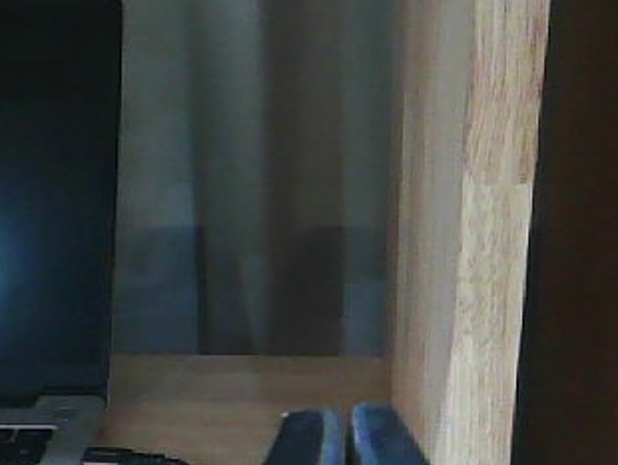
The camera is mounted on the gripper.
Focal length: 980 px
Pick the farther one: pixel <70, 182> or the wooden side panel at <479, 88>.

pixel <70, 182>

What's the z-distance of pixel <274, 364> from the camera in cm? Digits only.

61.5

How far off is pixel <122, 420> from whoever took this picture in cm? Digits only.

52.4

Which one's nearer, pixel <471, 12> or pixel <96, 438>?

pixel <471, 12>

Need depth of pixel <98, 386> from the camera. Give it in cm. Digits only.

51.4

What's the depth of pixel <302, 378> in this frame in cm? Digits only.

59.3

Q: distance between pixel <122, 420> and the wooden side panel at <479, 88> in cm? Digits only.

34.3

